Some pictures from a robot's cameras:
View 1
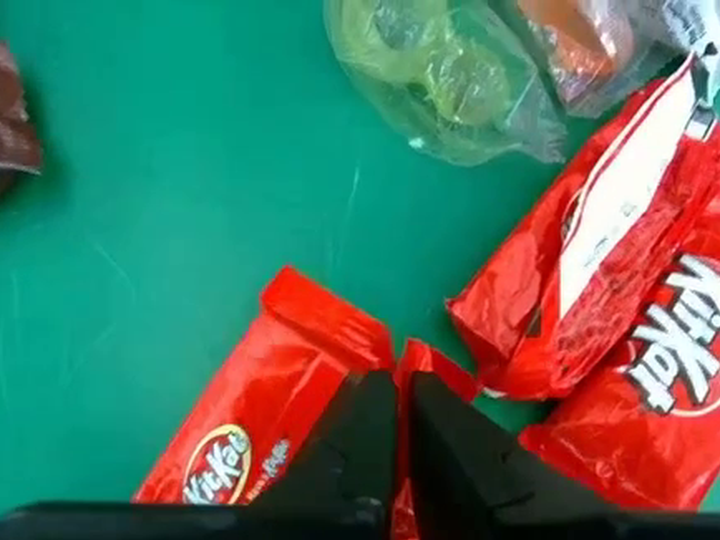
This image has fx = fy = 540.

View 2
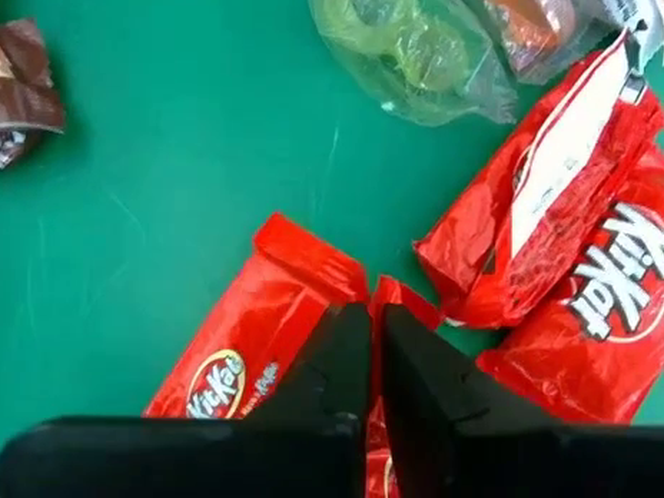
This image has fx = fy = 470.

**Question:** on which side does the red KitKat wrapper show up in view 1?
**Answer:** right

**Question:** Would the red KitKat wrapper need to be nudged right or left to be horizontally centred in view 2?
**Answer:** left

